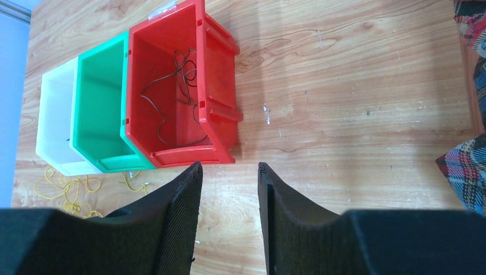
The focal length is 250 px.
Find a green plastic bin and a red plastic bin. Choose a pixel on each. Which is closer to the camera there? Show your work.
Green plastic bin: pixel (100, 140), depth ≈ 38.0 cm
Red plastic bin: pixel (183, 30), depth ≈ 30.7 cm
Depths: 30.7 < 38.0
Answer: red plastic bin
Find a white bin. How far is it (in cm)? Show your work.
Location: (54, 151)
Opposite edges: (49, 71), (71, 175)
Span in pixels = √((71 − 49)² + (175 − 71)²) = 106 px
Physical span ≈ 18.5 cm
Depth = focal length × physical span ÷ span in pixels = 250 × 18.5 ÷ 106 = 43.6 cm
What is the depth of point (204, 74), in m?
0.24
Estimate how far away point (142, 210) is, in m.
0.08
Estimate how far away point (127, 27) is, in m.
0.46
